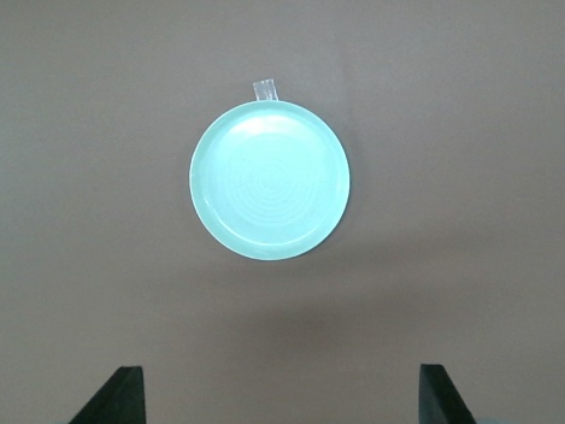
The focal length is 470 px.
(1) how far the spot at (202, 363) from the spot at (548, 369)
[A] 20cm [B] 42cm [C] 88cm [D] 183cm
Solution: [B] 42cm
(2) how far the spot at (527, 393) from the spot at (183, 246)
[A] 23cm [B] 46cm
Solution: [B] 46cm
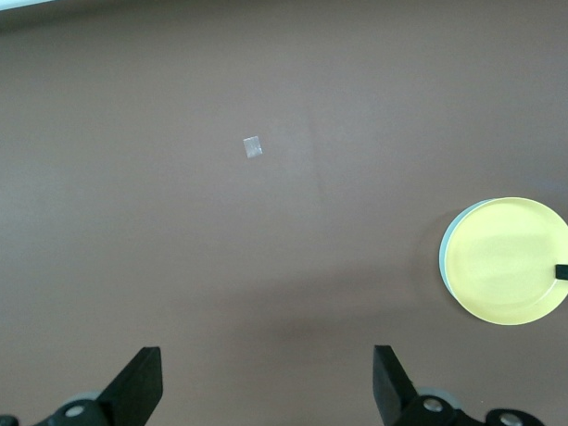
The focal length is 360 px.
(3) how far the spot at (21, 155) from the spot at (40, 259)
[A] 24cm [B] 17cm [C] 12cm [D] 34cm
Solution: [B] 17cm
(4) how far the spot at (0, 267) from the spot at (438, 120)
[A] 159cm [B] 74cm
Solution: [B] 74cm
